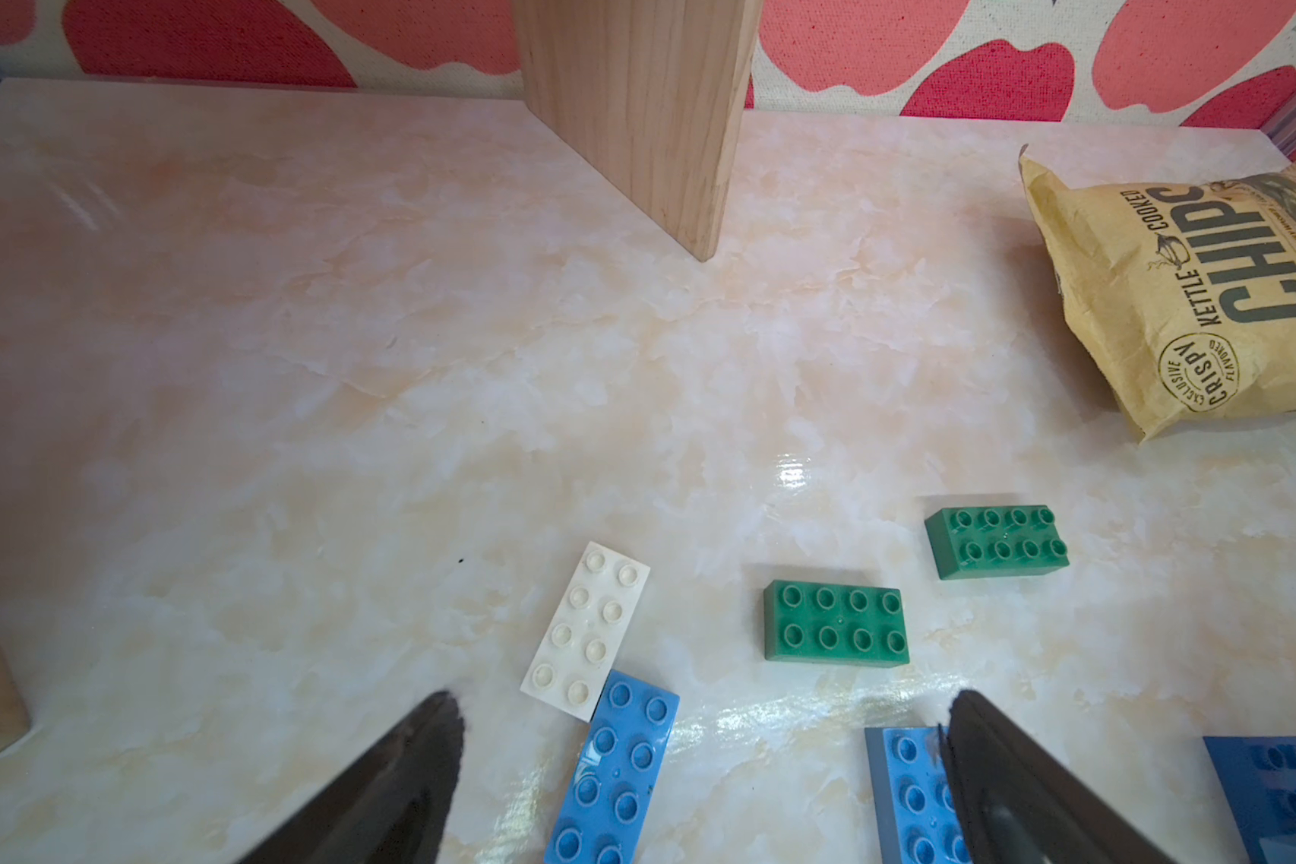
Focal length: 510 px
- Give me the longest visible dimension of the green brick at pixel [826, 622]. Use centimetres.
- 6.6 centimetres
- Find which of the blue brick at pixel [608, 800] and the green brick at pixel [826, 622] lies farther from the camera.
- the green brick
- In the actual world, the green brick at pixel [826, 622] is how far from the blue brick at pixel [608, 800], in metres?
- 0.113 metres
